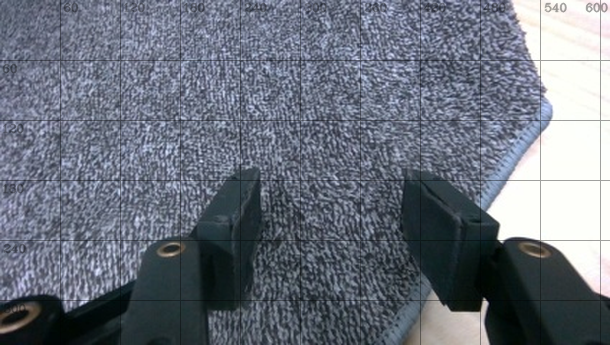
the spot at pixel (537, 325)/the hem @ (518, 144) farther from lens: The hem @ (518, 144).
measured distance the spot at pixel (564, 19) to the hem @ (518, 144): 8.6 centimetres.
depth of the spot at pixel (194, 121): 12.0 centimetres.
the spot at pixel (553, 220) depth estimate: 10.6 centimetres.
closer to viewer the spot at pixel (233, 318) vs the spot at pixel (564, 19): The spot at pixel (233, 318).
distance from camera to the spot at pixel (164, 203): 10.1 centimetres.
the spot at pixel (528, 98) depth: 10.6 centimetres.
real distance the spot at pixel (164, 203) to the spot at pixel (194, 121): 3.5 centimetres.
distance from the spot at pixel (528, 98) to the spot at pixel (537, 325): 8.6 centimetres.
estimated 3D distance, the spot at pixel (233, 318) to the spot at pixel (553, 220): 10.9 centimetres.
